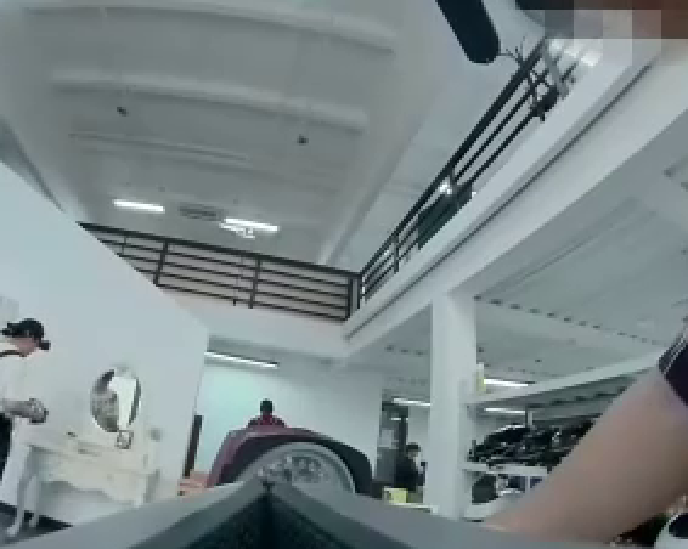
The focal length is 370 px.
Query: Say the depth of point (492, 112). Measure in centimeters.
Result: Roughly 282.8 cm.
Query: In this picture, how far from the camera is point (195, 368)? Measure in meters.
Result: 2.925 m, roughly.
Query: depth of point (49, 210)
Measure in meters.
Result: Point (49, 210) sits about 2.959 m away.
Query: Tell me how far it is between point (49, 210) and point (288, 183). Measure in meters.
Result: Estimated: 4.889 m.
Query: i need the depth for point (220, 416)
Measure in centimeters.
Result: 480.4 cm from the camera.
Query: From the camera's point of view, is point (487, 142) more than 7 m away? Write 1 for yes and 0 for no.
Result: 0
